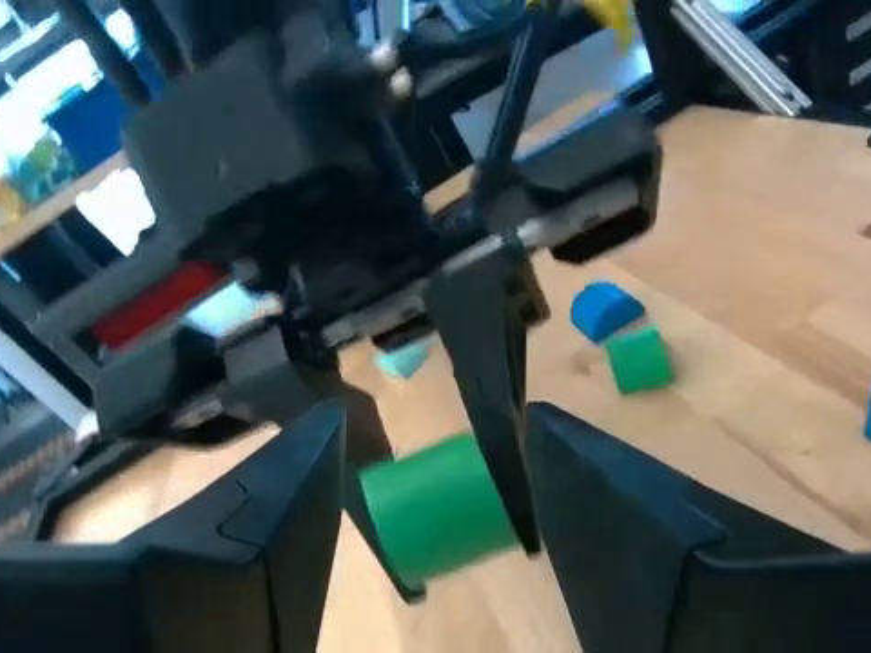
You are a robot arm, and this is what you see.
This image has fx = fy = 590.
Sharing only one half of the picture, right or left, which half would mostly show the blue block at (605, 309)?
right

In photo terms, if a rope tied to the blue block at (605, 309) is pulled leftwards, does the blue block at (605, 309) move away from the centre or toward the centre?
toward the centre

